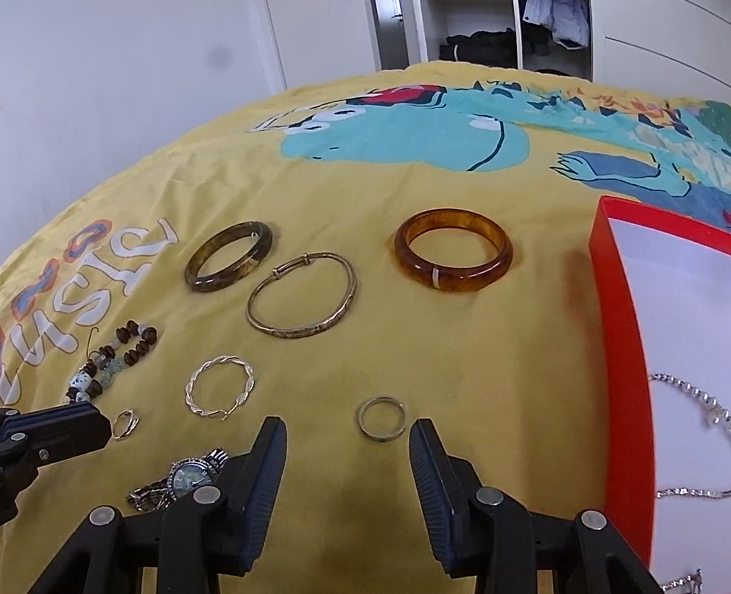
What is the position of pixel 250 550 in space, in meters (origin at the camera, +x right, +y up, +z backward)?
(-0.025, -0.055, -0.061)

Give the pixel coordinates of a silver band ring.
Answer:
(381,437)

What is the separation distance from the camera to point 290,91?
92.3cm

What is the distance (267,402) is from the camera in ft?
0.516

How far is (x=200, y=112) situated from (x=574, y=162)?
190.4 cm

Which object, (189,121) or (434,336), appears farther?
(189,121)

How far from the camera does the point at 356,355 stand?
0.563 feet

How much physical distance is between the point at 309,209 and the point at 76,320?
21.5 cm

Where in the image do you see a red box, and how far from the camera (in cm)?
(626, 346), 11.7 cm

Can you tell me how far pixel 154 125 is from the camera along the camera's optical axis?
137.8cm

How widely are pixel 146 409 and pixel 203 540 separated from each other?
13.2 cm

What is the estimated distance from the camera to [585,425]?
12.2 centimetres

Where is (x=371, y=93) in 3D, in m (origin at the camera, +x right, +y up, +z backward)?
(0.017, 0.417, -0.653)

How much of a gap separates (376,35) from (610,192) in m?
1.636

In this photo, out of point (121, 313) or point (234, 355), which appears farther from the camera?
point (121, 313)

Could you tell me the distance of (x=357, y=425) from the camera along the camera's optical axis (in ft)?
0.467

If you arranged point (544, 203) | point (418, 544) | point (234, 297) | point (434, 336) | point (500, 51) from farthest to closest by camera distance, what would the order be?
point (500, 51), point (544, 203), point (234, 297), point (434, 336), point (418, 544)

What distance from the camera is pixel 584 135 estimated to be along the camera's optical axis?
1.234 feet

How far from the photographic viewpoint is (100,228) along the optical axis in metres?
0.364
